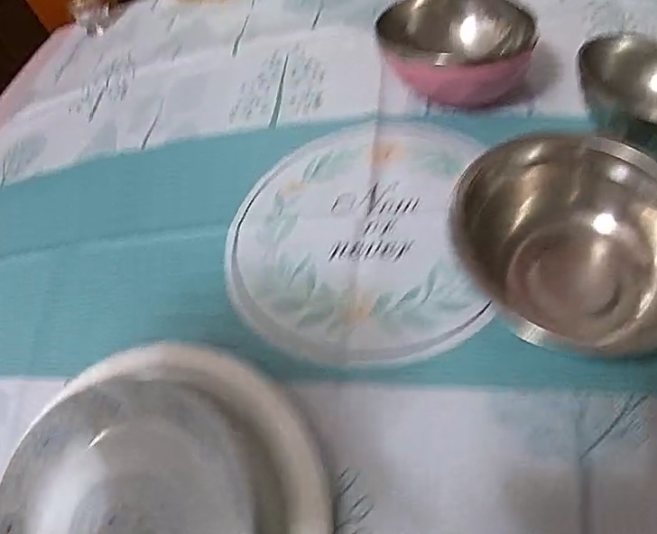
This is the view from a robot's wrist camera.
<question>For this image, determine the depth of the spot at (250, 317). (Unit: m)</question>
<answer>0.344 m</answer>
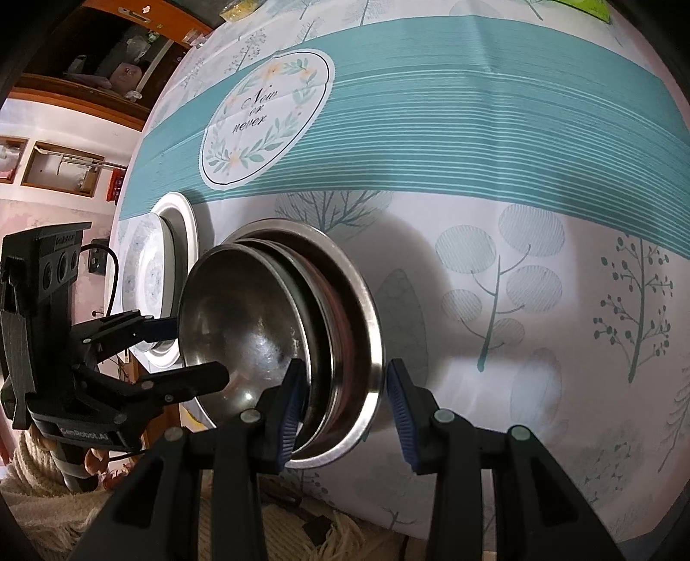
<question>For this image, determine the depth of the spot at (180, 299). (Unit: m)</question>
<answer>0.146 m</answer>
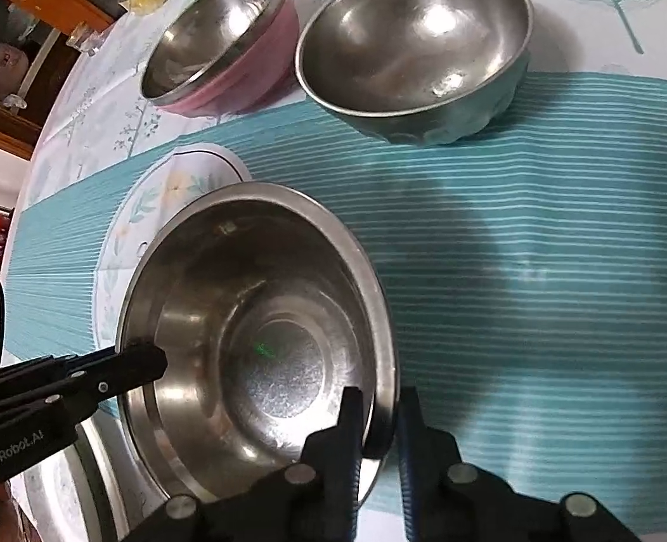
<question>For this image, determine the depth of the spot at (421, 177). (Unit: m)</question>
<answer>0.185 m</answer>
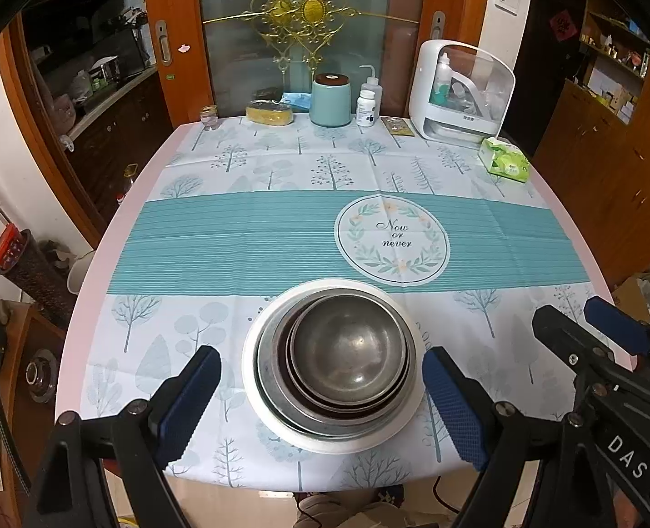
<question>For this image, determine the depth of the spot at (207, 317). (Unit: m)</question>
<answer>0.361 m</answer>
